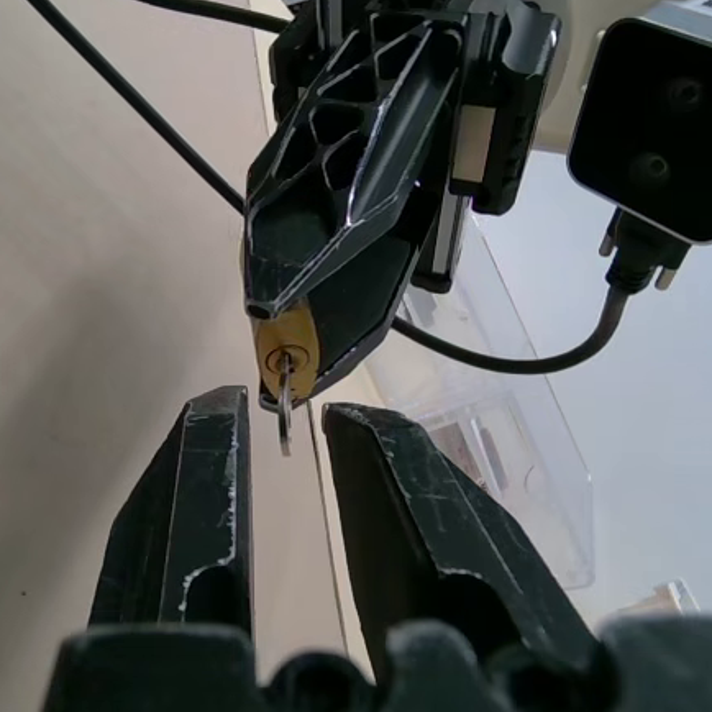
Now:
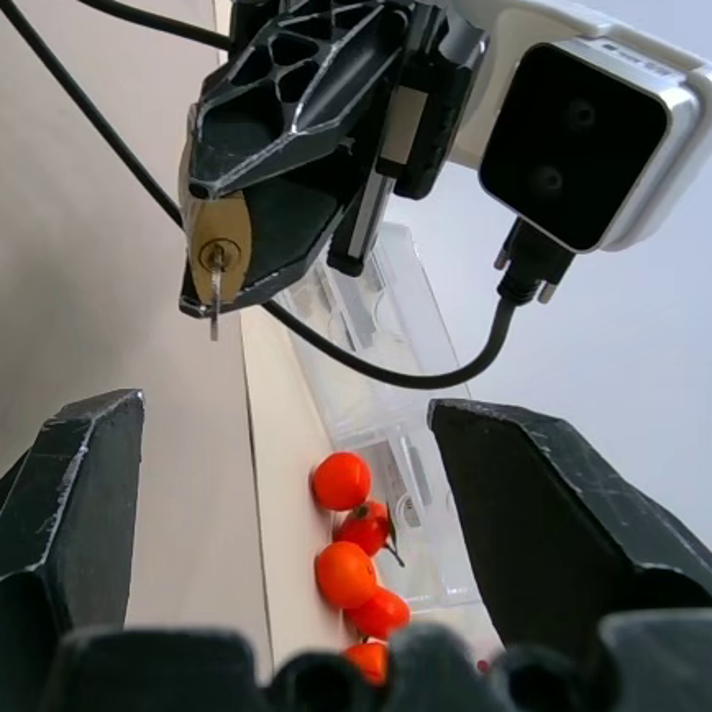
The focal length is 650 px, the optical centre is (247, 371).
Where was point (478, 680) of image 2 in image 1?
on the gripper
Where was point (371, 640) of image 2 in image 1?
hidden
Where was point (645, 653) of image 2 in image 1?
on the gripper
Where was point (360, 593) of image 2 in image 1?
hidden
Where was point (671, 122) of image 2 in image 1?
out of view
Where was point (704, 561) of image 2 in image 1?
on the gripper
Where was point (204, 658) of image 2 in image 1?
on the gripper
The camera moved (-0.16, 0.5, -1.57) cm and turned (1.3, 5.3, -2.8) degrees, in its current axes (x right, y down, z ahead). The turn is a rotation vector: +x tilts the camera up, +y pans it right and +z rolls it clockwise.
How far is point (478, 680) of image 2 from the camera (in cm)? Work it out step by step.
Match in image 1: it moves with the camera, so can't triangulate
Depth by eye ≈ 5.5 cm
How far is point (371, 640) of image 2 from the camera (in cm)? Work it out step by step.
Match in image 1: hidden, so can't triangulate
Depth by eye ≈ 38.4 cm
